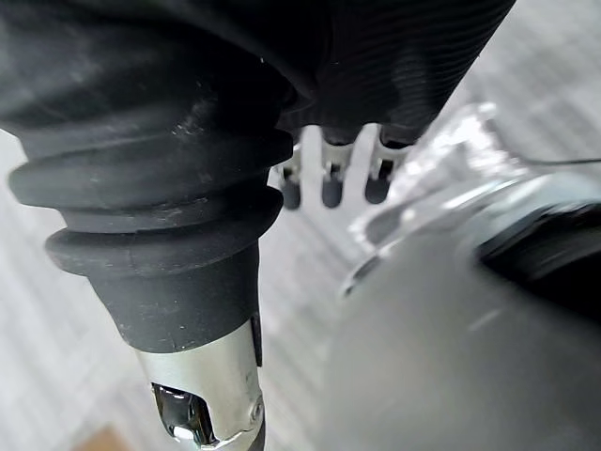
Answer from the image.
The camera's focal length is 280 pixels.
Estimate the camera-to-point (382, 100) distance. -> around 9.5 cm
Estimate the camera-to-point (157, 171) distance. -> around 5.1 cm
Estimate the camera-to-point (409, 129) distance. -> around 11.2 cm
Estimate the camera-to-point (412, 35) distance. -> around 6.4 cm
